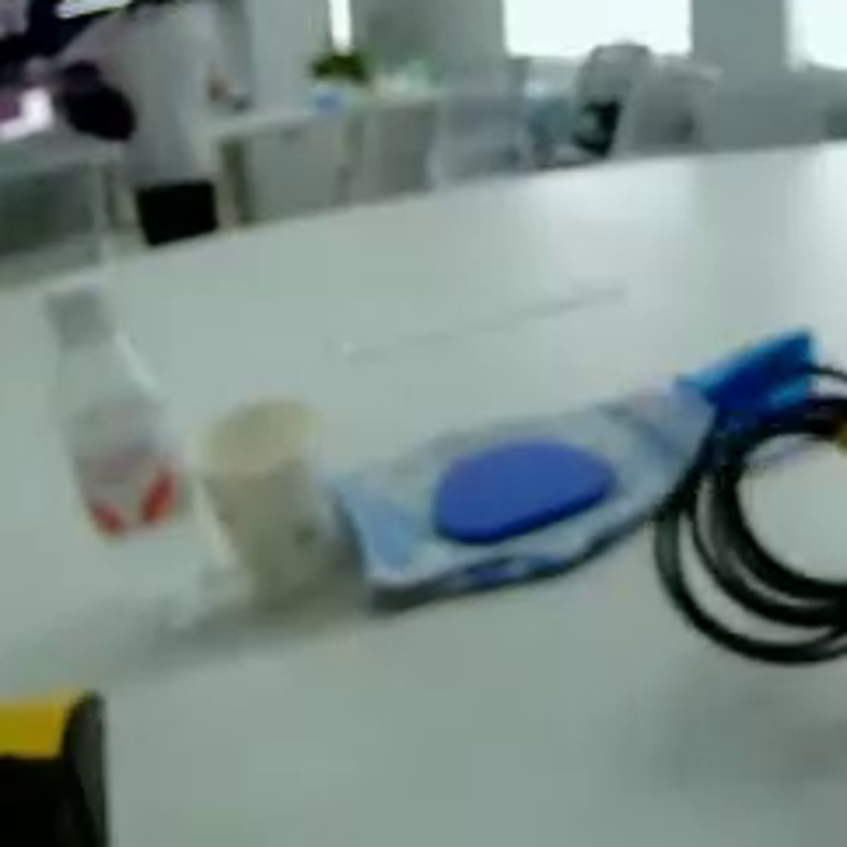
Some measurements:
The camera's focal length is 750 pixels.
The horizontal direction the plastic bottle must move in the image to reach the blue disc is right.
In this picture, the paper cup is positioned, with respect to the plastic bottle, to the right.
